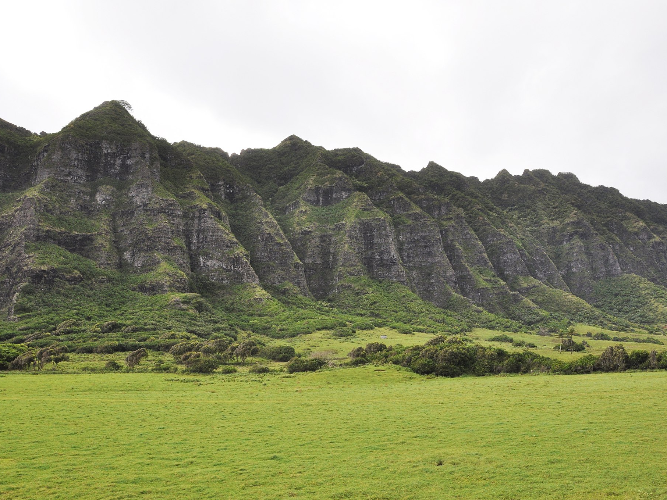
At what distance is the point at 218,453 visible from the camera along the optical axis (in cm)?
2142

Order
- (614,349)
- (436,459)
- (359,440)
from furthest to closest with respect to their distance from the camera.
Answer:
1. (614,349)
2. (359,440)
3. (436,459)

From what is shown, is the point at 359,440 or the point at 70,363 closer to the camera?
the point at 359,440

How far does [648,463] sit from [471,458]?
7.77 meters

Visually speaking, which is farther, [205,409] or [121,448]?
[205,409]

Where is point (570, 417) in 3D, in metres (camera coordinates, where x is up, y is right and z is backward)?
(-11.86, 16.67, -27.59)

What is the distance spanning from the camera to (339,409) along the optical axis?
1314 inches

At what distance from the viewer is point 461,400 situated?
3588 centimetres

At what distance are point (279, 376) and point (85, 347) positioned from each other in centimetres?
4680

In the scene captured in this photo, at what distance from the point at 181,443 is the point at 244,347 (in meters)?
49.1

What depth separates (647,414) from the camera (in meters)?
26.7

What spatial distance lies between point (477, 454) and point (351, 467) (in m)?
6.74

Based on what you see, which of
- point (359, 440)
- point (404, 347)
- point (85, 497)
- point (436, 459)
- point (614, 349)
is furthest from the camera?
point (404, 347)

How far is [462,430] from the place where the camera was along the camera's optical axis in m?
25.4

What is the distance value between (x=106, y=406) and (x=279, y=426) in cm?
1695

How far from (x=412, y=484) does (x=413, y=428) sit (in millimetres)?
9931

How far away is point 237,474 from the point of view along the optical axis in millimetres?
18219

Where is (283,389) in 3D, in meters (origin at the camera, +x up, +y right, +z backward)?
(-16.63, -5.90, -46.22)

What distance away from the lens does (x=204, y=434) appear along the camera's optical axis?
25651mm

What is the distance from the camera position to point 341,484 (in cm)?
1698

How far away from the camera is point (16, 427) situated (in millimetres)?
25860

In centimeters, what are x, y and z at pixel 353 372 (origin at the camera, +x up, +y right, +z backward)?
(-1773, 283, -5583)

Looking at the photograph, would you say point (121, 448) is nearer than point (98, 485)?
No
